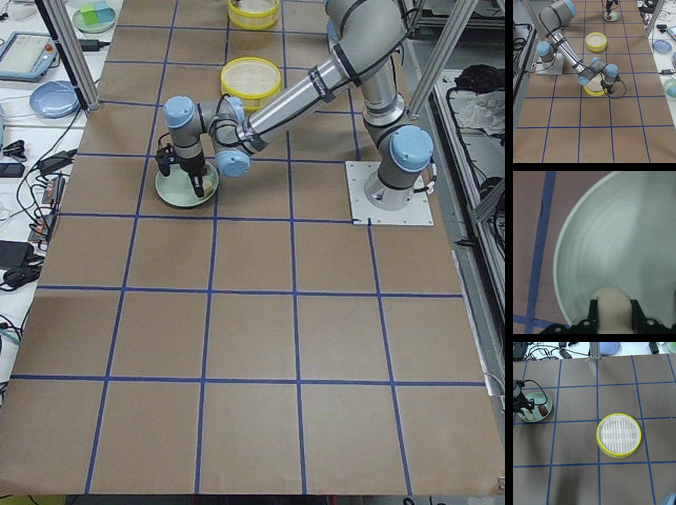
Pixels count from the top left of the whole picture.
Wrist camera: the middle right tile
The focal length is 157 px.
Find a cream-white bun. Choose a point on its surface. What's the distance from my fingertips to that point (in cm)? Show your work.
Where the fingertips would meet: at (613, 309), depth ≈ 16.0 cm
Cream-white bun: at (614, 307), depth ≈ 13.5 cm
Forward = object depth - fingertip depth = 13.5 - 16.0 = -2.5 cm
Right of the fingertips ≈ -0.1 cm
Down from the fingertips ≈ -1.1 cm
Total distance = √(forward² + right² + down²) = √((-2.5)² + (-0.1)² + (-1.1)²) = 2.7 cm
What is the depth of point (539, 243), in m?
0.16
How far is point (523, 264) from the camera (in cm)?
16.9
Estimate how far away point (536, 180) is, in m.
0.15
